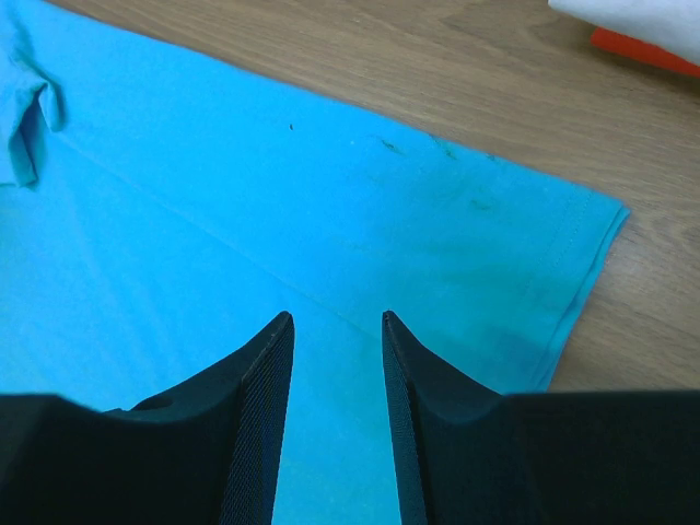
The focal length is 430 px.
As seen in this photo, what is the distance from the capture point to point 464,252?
20.7cm

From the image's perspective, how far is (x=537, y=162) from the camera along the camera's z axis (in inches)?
7.66

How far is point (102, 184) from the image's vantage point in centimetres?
30.3

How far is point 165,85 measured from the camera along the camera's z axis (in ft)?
0.893

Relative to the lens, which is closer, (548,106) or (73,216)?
(548,106)

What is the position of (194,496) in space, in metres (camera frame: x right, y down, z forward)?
(-0.023, 0.034, 0.062)

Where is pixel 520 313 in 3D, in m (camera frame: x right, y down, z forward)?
(0.078, 0.023, 0.199)

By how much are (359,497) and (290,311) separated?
0.111 m

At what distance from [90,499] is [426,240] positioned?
18.7 centimetres

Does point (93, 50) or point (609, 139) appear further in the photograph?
point (93, 50)

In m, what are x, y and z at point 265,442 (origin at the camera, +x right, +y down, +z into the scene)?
(-0.021, 0.041, 0.100)

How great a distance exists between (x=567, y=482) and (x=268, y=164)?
0.238 metres

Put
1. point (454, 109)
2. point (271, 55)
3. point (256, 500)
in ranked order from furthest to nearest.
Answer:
point (271, 55), point (454, 109), point (256, 500)

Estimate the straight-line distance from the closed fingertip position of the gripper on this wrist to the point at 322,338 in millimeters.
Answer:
96

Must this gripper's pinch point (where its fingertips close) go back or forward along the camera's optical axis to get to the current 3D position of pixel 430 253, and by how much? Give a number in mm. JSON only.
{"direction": "forward", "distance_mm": 65}

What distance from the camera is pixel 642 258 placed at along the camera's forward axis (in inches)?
7.11

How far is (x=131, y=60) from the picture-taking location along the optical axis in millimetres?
282

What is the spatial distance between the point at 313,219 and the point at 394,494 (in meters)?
0.156

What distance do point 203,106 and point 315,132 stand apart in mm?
80

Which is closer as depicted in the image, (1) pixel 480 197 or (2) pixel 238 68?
(1) pixel 480 197

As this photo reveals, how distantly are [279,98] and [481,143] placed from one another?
115 millimetres

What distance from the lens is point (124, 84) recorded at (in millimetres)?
285

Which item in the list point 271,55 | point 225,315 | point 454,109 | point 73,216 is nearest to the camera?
point 454,109

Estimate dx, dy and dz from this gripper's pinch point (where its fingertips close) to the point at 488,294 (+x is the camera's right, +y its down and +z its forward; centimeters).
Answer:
(7.0, -0.5, 5.5)

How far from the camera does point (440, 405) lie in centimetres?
6.9

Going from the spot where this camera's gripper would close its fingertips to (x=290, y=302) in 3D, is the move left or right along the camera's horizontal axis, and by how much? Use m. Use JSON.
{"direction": "left", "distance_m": 0.030}

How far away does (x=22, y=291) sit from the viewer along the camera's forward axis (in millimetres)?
346
